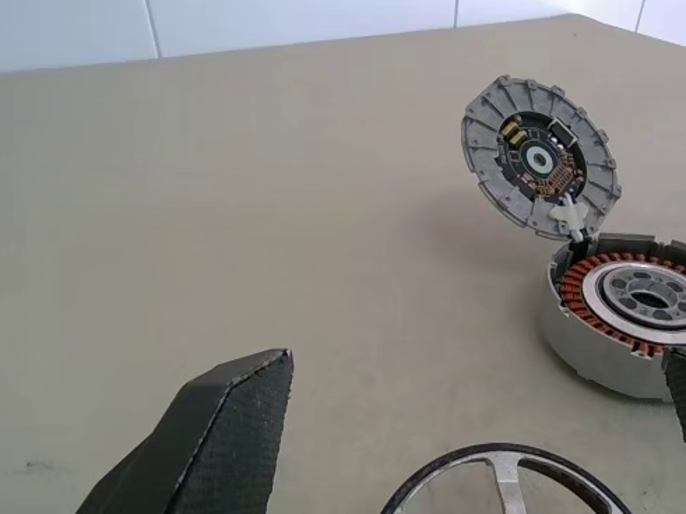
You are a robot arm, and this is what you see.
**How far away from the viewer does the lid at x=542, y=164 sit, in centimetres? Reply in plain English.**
Seen from the camera, the lid at x=542, y=164 lies at a depth of 26.4 centimetres.

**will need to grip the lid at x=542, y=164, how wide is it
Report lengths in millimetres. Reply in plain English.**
To fit around the lid at x=542, y=164, the fingers should spread 83 millimetres.

